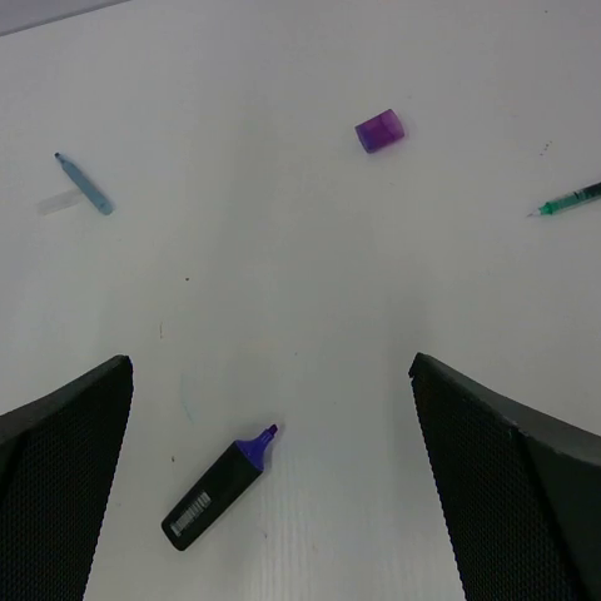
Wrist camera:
In the camera view, is neither 'the gripper is right of the tiny purple pen cap at (382, 130)' nor 'the tiny purple pen cap at (382, 130) is left of the gripper' false? Answer in JSON.
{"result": "no"}

Which way should the gripper move sideways to bump into the tiny purple pen cap at (382, 130), left or right, from the camera's view? Answer in JSON.
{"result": "right"}

